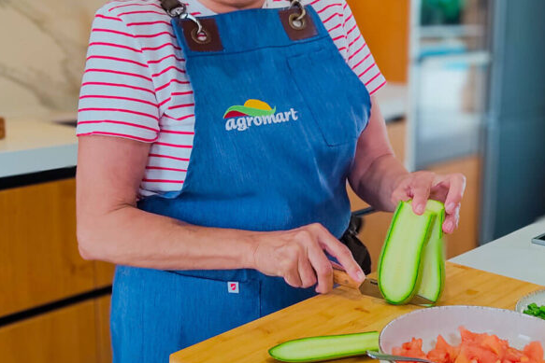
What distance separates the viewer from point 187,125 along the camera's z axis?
1.19m

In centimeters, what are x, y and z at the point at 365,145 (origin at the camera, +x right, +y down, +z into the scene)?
(17, -7, 144)

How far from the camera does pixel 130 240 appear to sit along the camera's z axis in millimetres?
1129

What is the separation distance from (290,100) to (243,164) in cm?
14

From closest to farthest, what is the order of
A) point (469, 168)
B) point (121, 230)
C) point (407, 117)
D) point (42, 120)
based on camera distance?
point (121, 230) < point (42, 120) < point (407, 117) < point (469, 168)

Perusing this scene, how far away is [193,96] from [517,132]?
303cm

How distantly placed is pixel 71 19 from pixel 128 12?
1687 mm

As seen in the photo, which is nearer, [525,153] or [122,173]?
[122,173]

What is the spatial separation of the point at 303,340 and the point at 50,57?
2.08m

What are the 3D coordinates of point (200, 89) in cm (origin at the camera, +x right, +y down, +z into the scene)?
(-11, -14, 119)

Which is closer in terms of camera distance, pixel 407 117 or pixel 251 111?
pixel 251 111

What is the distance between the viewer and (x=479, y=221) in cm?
383

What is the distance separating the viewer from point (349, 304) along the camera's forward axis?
1.08m

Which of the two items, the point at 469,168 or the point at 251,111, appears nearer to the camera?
the point at 251,111

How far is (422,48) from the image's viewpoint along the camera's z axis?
335 centimetres

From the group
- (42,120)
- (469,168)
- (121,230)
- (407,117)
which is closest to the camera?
(121,230)

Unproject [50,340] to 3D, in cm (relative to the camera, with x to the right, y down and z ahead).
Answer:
(-57, 41, 210)

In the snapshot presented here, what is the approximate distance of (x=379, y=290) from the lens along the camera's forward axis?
3.64ft

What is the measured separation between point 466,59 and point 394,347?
9.29 feet

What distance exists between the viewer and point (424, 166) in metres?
3.38

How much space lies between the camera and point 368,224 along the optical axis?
3013 millimetres

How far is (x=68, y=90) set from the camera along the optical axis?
2.82 meters

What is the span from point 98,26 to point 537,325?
0.73m
